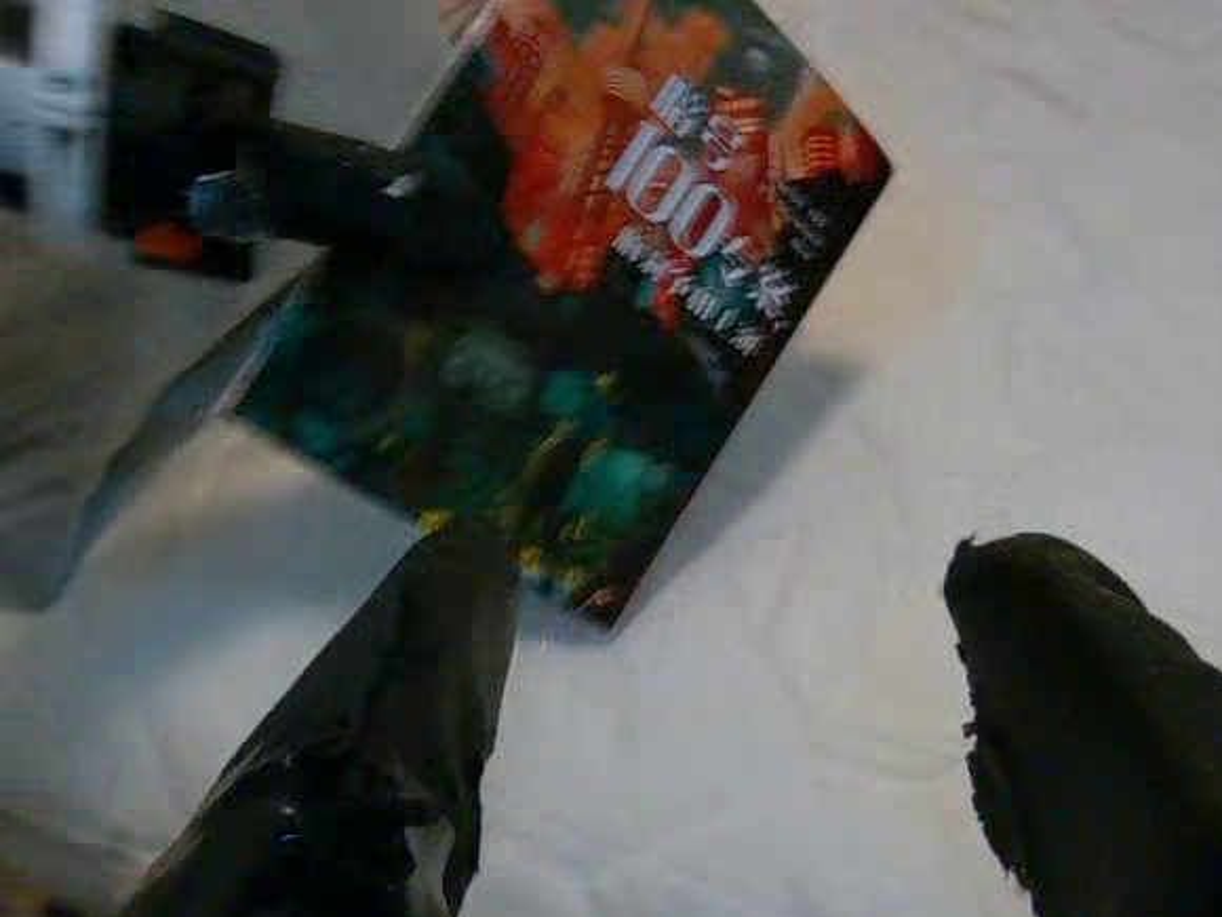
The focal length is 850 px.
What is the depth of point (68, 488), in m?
0.34
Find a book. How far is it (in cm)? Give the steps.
Position in the image: (677, 180)
Endpoints: (409, 155), (763, 375)
Apparent span = √((763 − 409)² + (375 − 155)²) = 417 px
Real span ≈ 13.9 cm
Distance = focal length × real span ÷ apparent span = 850 × 13.9 ÷ 417 = 28.3 cm
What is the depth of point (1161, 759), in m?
0.06
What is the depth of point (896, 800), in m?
0.27
